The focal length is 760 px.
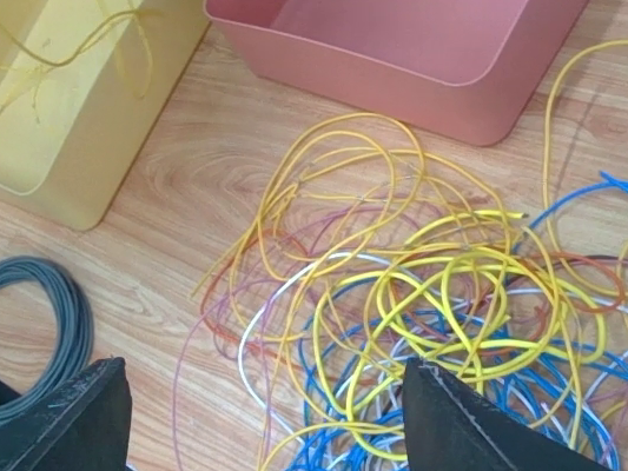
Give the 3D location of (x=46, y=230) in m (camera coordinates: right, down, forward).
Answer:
(-0.182, -0.003, 0.506)

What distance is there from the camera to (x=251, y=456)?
38.1cm

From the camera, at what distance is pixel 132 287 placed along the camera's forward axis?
45.7 cm

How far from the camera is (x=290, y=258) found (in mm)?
423

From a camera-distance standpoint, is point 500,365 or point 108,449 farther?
point 500,365

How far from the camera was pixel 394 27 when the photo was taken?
0.46 m

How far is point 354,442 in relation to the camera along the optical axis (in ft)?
1.18

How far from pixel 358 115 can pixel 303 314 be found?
120 mm

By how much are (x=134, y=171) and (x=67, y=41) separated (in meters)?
0.15

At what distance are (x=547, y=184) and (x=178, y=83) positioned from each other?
0.842 feet

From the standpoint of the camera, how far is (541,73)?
0.40 meters

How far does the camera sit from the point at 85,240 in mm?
488

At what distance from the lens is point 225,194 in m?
0.46

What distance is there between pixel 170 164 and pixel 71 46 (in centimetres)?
16.0

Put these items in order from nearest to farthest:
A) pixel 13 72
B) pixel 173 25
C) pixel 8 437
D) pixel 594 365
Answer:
pixel 8 437, pixel 594 365, pixel 173 25, pixel 13 72

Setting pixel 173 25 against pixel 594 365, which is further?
pixel 173 25

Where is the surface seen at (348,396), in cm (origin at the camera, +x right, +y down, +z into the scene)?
(1.5, 7.3, 34.3)

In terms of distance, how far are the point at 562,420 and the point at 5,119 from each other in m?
0.45

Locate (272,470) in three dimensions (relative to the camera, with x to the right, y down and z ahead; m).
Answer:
(-0.021, 0.118, 0.374)

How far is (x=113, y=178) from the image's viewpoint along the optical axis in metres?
0.48

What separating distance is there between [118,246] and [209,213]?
6.6 centimetres

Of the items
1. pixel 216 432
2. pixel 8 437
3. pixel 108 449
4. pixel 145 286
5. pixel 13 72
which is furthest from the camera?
pixel 13 72

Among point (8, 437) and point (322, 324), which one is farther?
point (322, 324)
